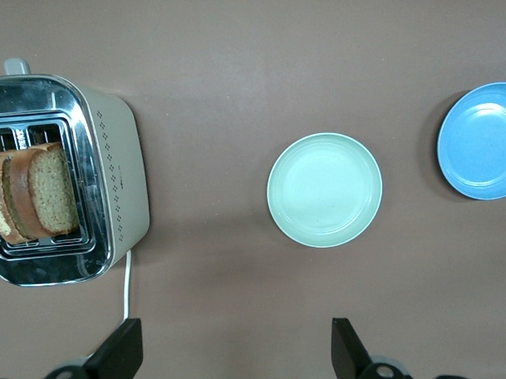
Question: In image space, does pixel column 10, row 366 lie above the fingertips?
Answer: No.

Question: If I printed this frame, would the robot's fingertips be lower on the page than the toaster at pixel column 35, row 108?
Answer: Yes.

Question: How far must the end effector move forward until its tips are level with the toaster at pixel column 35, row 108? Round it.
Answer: Still 20 centimetres.

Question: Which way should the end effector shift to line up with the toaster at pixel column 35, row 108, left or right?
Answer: I'm going with left.

